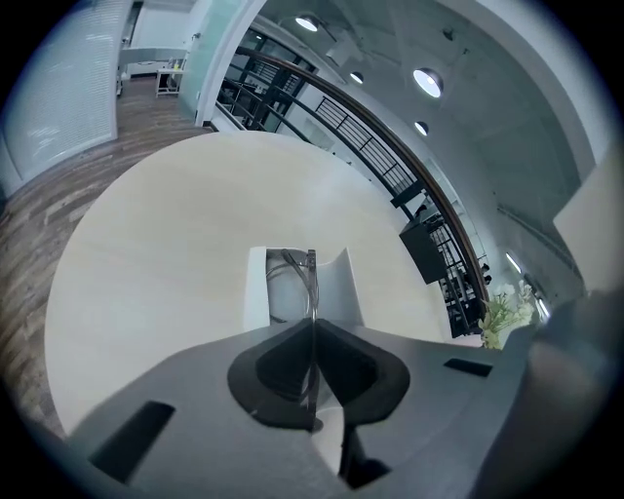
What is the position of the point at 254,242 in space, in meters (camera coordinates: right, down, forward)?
(-0.059, -0.006, 0.144)

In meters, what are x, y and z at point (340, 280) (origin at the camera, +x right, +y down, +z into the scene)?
(0.028, 0.032, 0.143)

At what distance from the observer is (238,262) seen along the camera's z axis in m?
0.124

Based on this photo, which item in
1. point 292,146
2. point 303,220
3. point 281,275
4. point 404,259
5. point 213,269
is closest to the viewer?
point 213,269

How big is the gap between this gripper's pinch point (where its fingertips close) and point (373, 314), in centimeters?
13.0

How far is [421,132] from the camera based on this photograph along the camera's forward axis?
129.14 inches

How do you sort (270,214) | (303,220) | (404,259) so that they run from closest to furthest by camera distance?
1. (270,214)
2. (303,220)
3. (404,259)

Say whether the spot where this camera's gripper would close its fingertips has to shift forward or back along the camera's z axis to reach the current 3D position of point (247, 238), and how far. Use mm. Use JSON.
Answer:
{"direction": "forward", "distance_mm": 31}

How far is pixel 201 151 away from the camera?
15.6cm

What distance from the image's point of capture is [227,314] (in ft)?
0.324

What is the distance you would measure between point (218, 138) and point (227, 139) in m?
0.016

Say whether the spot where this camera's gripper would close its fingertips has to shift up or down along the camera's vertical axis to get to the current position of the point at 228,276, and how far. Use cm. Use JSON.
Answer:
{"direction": "up", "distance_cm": 3.0}

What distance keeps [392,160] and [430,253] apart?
6023 millimetres

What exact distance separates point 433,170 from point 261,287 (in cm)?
619.9

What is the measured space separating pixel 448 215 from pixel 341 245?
85.1 centimetres

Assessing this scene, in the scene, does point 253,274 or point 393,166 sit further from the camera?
point 393,166

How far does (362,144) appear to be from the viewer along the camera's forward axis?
4859 millimetres

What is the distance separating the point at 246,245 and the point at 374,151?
21.132 ft

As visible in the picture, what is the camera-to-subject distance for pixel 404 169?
15.207ft

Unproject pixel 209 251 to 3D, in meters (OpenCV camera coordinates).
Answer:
(-0.090, 0.003, 0.113)

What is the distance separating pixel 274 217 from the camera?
176 millimetres

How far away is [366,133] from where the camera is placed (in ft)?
14.771

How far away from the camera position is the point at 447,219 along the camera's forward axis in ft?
2.177

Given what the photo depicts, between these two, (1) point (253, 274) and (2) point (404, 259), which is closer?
(1) point (253, 274)

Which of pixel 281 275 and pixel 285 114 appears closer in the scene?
pixel 281 275

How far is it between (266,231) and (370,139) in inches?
251.76

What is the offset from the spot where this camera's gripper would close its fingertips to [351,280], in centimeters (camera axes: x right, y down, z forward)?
(2.8, -2.4, 2.1)
